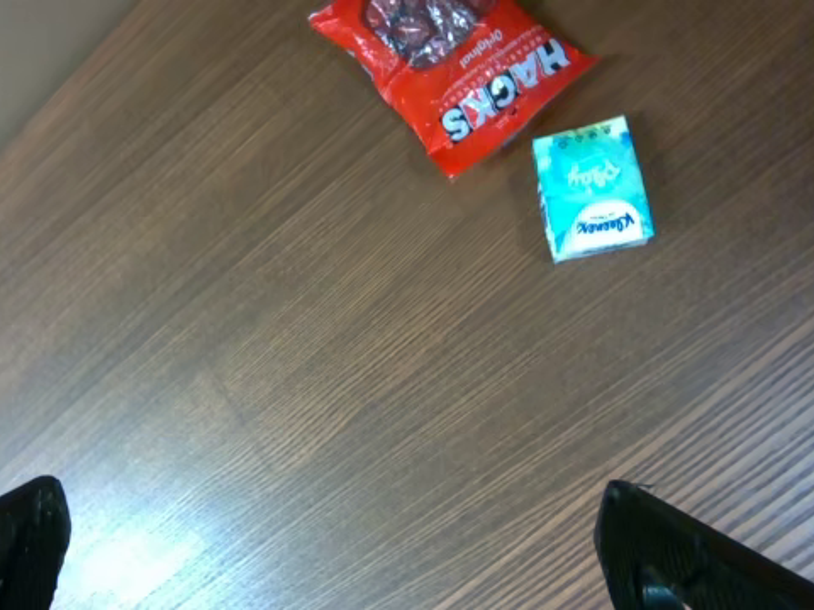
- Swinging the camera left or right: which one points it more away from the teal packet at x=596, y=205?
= left
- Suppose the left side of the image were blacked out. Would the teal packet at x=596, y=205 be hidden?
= no
